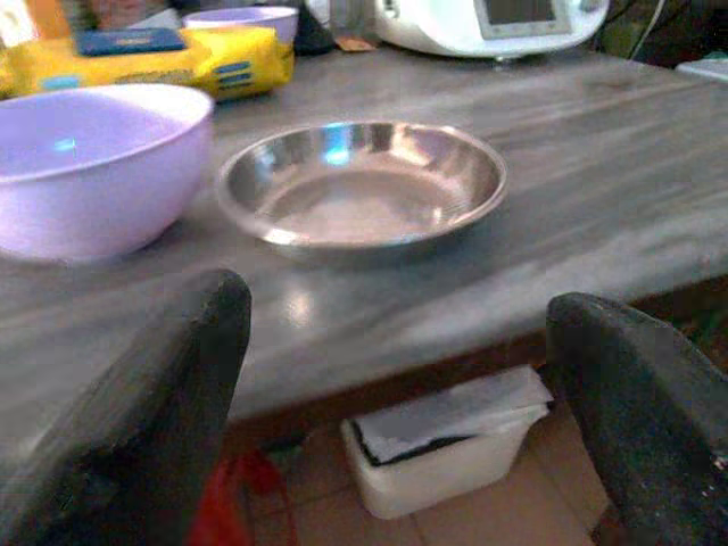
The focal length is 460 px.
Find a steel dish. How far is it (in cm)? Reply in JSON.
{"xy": [362, 197], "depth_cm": 27.9}
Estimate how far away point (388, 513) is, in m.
0.829
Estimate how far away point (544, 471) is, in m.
0.896
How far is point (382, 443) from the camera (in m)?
0.670
